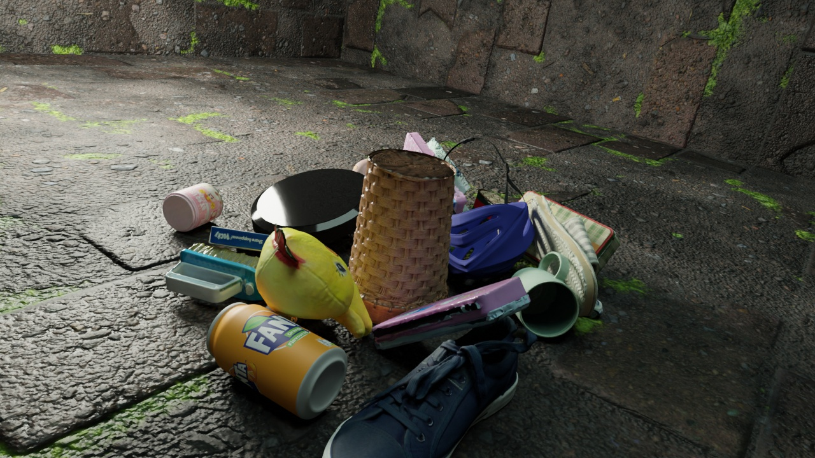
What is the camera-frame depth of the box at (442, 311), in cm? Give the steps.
Edge pixels: (374, 340), (526, 292)
Real size across the view ≈ 18.4 cm
Apparent size = √((526 - 374)² + (340 - 292)²) = 159 px
Focal length ≈ 580 px
Distance = focal length · real size / apparent size = 580 · 18.4 / 159 = 67.1 cm
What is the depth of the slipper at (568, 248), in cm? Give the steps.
Edge pixels: (522, 197), (596, 302)
Real size across the view ≈ 20.0 cm
Apparent size = √((596 - 522)² + (302 - 197)²) = 128 px
Distance = focal length · real size / apparent size = 580 · 20.0 / 128 = 90.6 cm
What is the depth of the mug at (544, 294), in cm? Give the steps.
Edge pixels: (549, 252), (548, 338)
Real size across the view ≈ 12.4 cm
Apparent size = √((549 - 548)² + (338 - 252)²) = 86 px
Distance = focal length · real size / apparent size = 580 · 12.4 / 86 = 83.6 cm
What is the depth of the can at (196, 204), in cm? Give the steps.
Edge pixels: (165, 219), (219, 193)
Real size across the view ≈ 10.0 cm
Apparent size = √((219 - 165)² + (219 - 193)²) = 60 px
Distance = focal length · real size / apparent size = 580 · 10.0 / 60 = 96.7 cm
